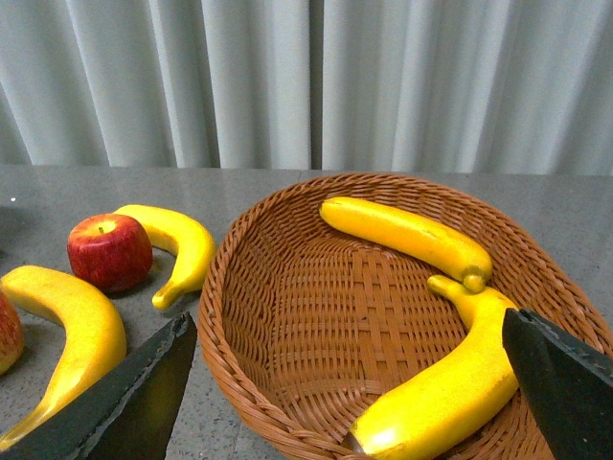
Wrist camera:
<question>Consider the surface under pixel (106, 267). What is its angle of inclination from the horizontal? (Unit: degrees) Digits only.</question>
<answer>84</answer>
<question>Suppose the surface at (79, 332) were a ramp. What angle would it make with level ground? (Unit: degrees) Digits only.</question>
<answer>9</answer>
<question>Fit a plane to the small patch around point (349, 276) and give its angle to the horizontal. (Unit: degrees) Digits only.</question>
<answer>2</answer>
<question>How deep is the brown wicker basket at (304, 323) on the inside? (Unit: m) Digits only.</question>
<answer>0.06</answer>
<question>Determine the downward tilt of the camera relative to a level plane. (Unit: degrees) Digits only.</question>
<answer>29</answer>
